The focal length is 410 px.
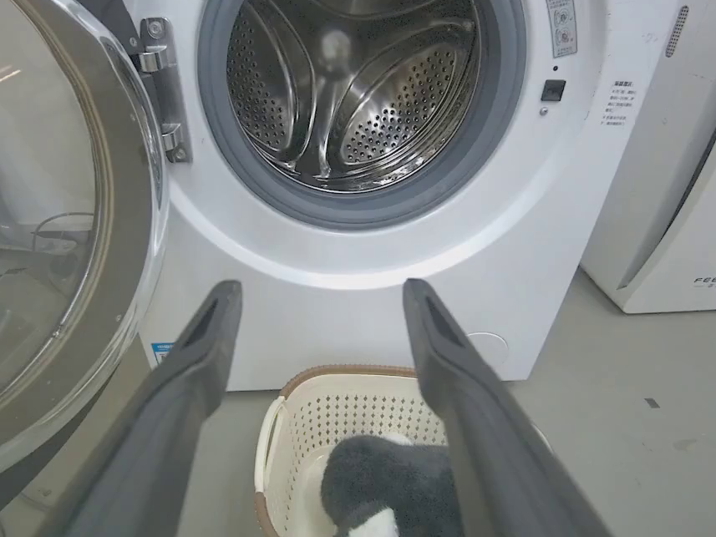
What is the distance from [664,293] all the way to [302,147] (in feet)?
2.589

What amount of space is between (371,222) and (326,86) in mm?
382

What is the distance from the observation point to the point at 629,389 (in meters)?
0.732

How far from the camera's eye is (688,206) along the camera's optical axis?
73.7 centimetres

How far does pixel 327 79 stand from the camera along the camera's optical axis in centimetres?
76.1

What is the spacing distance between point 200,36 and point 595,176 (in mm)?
461

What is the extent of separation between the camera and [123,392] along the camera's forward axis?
0.643 m

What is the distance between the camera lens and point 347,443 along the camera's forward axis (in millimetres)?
509

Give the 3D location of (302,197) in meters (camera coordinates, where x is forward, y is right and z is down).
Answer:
(0.501, -0.070, -0.087)

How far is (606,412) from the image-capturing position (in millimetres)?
689

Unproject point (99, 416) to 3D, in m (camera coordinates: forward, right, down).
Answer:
(0.609, -0.407, 0.233)

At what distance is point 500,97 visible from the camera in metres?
0.449

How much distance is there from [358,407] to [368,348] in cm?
8.8

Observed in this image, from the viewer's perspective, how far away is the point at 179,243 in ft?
1.588

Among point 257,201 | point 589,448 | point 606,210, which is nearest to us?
point 257,201

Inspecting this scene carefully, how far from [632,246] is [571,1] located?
0.608 m

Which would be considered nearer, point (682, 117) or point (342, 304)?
point (342, 304)

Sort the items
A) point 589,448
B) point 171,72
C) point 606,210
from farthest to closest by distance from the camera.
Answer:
point 606,210, point 589,448, point 171,72

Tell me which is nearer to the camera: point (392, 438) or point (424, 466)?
point (424, 466)

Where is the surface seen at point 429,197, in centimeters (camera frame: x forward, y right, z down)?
(50.5, 8.5, -8.6)

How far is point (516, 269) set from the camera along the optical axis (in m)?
0.559

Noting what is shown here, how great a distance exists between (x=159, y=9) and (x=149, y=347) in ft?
1.422
